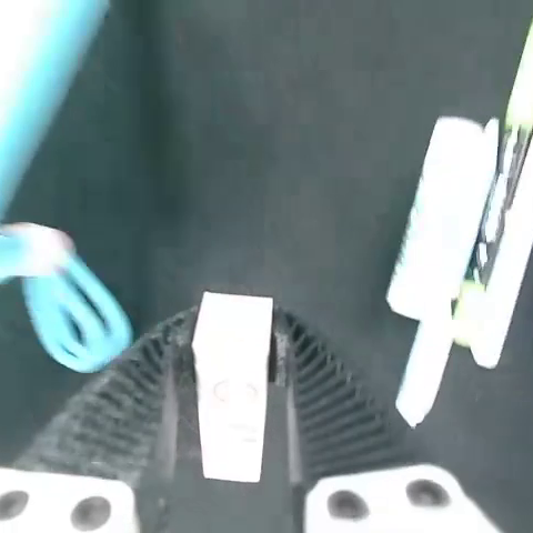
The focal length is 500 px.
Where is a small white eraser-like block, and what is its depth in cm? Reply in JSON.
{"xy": [233, 400], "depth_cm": 12.8}
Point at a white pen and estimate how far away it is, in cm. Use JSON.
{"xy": [531, 189], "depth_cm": 22.6}
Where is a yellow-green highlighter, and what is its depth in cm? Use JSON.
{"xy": [514, 123], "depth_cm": 22.5}
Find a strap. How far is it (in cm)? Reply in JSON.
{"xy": [74, 317], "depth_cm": 22.0}
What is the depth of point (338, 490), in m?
0.08
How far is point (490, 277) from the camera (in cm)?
22.6
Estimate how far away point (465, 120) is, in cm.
22.5
